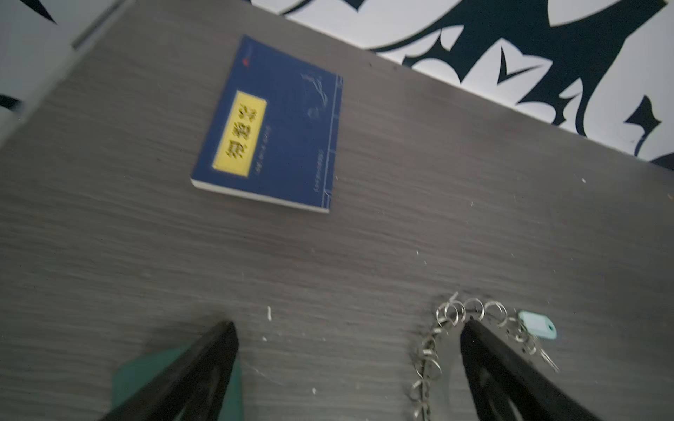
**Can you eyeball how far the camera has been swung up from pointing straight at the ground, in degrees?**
26°.

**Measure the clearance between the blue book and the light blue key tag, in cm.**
24.4 centimetres.

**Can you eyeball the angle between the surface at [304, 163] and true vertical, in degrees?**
86°.

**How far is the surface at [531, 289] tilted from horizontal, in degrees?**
0°.

